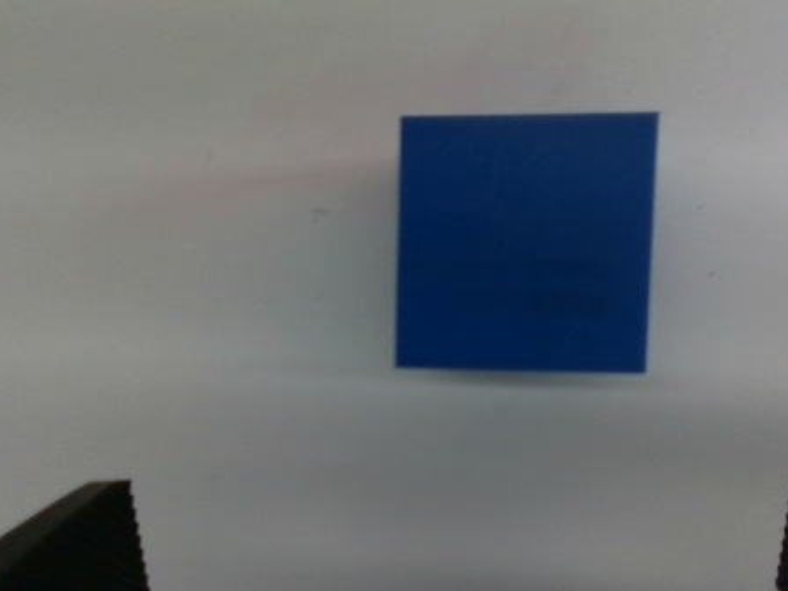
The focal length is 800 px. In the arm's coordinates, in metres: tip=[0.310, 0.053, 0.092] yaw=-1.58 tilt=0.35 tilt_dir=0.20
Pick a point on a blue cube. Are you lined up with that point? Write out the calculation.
Blue cube: at (526, 204)
Spot straight below the gripper: (486, 440)
Gap right in the picture ≈ 0.010 m
Gap up in the picture ≈ 0.054 m
Picture right, in the arm's axes = (cos(yaw), sin(yaw)) = (cos(-1.58), sin(-1.58)) = (-0.009, -1.000)
Picture up, in the arm's axes = (-sin(yaw), cos(yaw)) = (1.000, -0.009)
Move = gap right × picture right + gap up × picture up = 0.010 × (-0.009, -1.000) + 0.054 × (1.000, -0.009) = (0.054, -0.010) m
Target = tip + move = (0.310, 0.053) + (0.054, -0.010) = (0.364, 0.043) m
Length of the move = √(0.054² + (-0.010)²) = 0.055 m
Lined up (within 0.02 m)? 0.055 ≥ 0.02, so no
